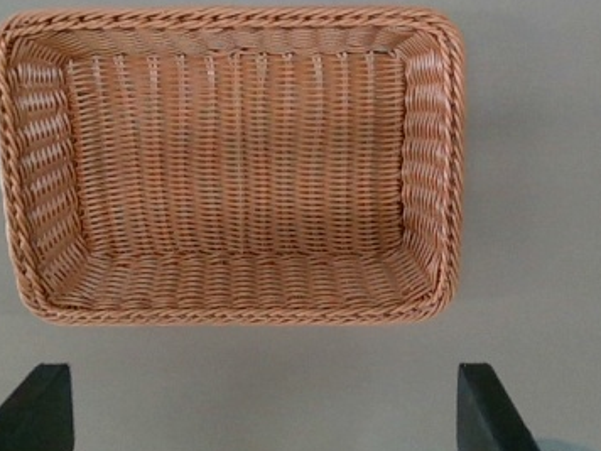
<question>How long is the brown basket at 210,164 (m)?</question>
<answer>The physical length of the brown basket at 210,164 comes to roughly 0.341 m.</answer>
